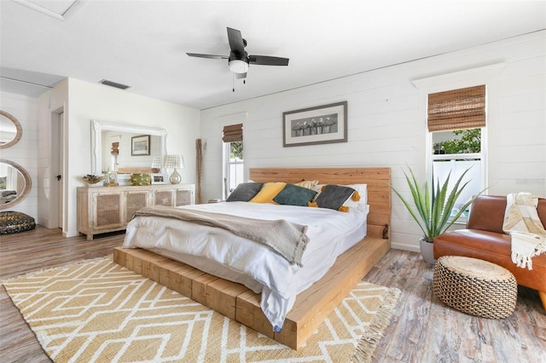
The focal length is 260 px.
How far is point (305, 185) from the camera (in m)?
3.875
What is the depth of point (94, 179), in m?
4.211
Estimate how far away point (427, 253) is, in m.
2.930
